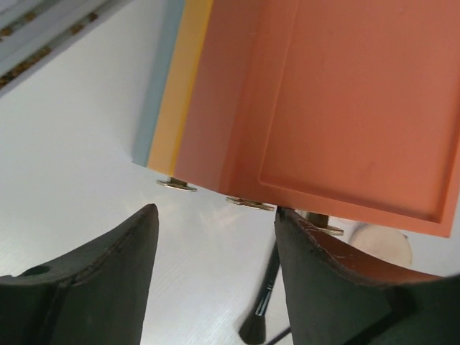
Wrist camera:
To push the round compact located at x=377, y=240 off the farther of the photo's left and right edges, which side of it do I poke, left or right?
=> right
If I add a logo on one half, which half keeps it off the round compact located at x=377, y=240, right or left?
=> left
